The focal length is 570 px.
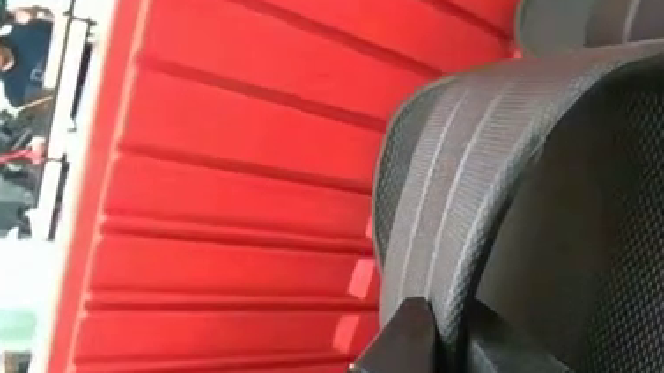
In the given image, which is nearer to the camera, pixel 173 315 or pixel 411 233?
pixel 411 233

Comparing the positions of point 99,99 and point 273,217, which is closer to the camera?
point 99,99

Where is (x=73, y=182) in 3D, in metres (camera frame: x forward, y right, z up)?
(0.218, -0.093, 0.001)

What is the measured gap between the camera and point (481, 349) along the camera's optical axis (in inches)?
3.07

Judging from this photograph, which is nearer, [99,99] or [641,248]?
[641,248]

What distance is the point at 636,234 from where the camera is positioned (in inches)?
5.23

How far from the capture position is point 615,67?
92 millimetres

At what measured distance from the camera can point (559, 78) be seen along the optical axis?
0.093 metres

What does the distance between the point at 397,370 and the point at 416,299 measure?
29 mm

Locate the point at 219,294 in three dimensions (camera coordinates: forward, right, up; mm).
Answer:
(249, -48, -47)

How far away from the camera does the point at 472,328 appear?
0.283 feet

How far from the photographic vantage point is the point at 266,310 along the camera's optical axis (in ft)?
0.865

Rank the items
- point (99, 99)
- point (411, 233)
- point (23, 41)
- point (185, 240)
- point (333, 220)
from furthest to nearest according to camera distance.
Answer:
point (23, 41), point (333, 220), point (185, 240), point (99, 99), point (411, 233)

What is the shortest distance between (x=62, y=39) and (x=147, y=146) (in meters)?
2.628

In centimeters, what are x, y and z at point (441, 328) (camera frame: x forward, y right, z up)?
(9.0, 1.8, -2.3)

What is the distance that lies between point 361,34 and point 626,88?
13.9 cm

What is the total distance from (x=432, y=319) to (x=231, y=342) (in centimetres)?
18.4

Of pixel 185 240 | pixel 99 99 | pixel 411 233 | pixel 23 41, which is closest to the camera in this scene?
pixel 411 233

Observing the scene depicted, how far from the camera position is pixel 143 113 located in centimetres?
21.4

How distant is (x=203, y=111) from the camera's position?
0.225 metres

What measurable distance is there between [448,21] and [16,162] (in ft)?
10.132

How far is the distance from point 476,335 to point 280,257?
0.597 ft

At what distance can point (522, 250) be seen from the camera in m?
0.145
